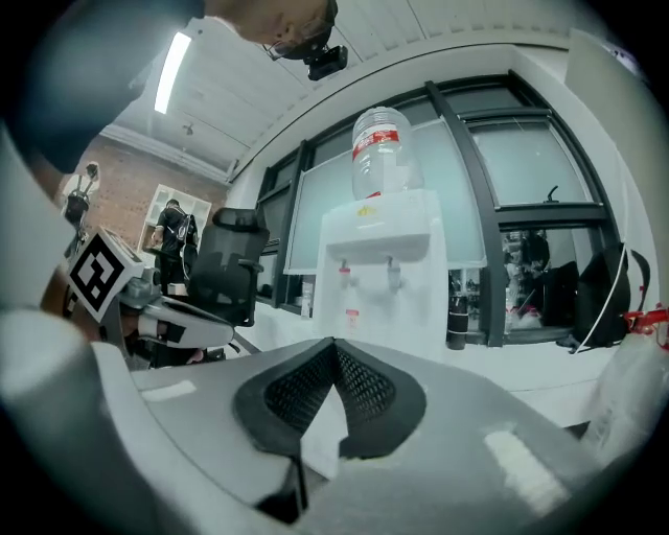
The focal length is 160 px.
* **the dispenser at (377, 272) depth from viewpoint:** 33.6 cm
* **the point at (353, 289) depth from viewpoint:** 36.2 cm
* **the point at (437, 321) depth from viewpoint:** 22.8 cm
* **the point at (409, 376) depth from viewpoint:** 5.7 cm
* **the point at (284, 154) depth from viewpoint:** 207.5 cm
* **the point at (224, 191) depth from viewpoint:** 264.9 cm
